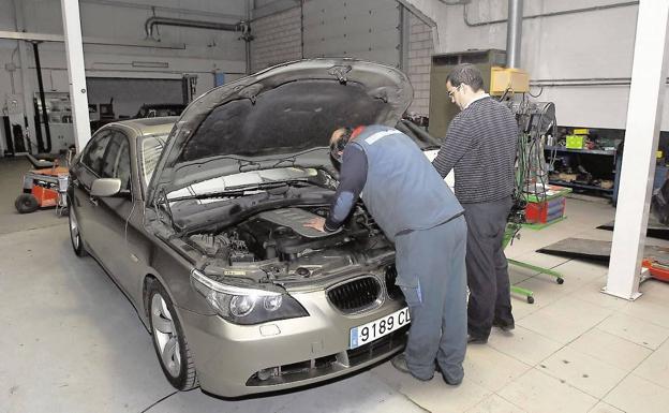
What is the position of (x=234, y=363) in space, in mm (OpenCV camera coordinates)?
(-384, 599, 1835)

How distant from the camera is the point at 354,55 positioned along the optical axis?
1041 cm

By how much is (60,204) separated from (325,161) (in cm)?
423

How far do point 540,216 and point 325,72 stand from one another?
1.93m

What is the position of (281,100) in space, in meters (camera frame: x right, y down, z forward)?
(-0.28, -0.56, 2.52)

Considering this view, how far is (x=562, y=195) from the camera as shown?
345cm

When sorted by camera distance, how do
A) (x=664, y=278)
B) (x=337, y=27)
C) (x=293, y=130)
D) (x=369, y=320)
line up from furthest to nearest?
(x=337, y=27)
(x=664, y=278)
(x=293, y=130)
(x=369, y=320)

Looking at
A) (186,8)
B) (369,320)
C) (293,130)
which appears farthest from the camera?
(186,8)

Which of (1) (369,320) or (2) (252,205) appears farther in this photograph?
(2) (252,205)

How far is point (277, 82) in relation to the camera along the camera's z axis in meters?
2.23

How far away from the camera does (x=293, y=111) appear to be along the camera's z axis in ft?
8.79

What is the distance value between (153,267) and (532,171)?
260cm

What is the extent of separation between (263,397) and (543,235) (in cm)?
381

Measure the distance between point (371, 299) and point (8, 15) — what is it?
12824 millimetres

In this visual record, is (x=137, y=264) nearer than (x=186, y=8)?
Yes

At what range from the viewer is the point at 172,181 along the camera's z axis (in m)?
2.58

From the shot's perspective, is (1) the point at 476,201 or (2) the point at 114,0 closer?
(1) the point at 476,201

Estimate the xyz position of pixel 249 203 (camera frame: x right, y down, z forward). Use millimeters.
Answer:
(-508, -19, 2859)

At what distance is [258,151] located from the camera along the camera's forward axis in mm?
2881

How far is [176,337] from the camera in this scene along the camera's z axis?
2195 millimetres

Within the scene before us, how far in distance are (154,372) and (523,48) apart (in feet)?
23.0

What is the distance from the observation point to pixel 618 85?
6.48m

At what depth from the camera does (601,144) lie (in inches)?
263
